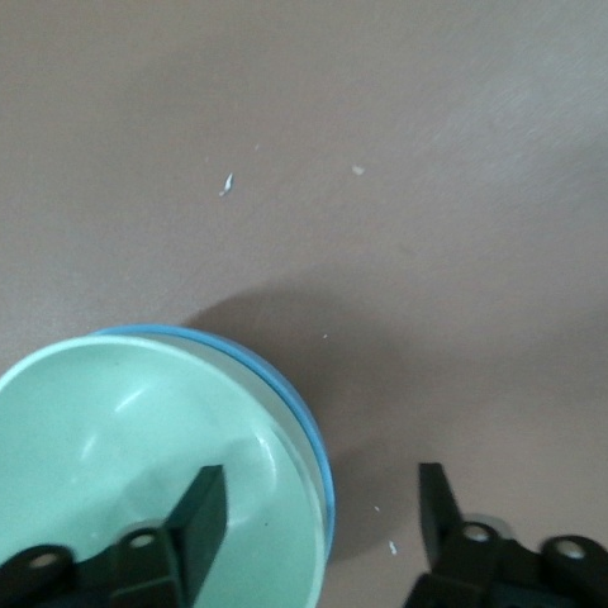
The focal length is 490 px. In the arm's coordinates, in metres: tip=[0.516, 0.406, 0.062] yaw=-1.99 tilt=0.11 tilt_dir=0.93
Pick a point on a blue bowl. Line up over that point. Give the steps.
Blue bowl: pixel (303, 424)
Going straight down, the gripper lands at: (321, 484)
Offset right in the picture ≈ -0.006 m
Offset up in the picture ≈ 0.019 m
Picture right, in the arm's axes = (cos(yaw), sin(yaw)) = (cos(-1.99), sin(-1.99)) = (-0.407, -0.913)
Picture up, in the arm's axes = (-sin(yaw), cos(yaw)) = (0.913, -0.407)
Move = offset right * picture right + offset up * picture up = -0.006 * (-0.407, -0.913) + 0.019 * (0.913, -0.407) = (0.020, -0.002) m
Goal = tip + move = (0.516, 0.406) + (0.020, -0.002) = (0.536, 0.404) m
Distance to move = sqrt(0.020^2 + (-0.002)^2) = 0.02010 m
Lined up already (within 0.02 m)? 0.02010 >= 0.02, so no
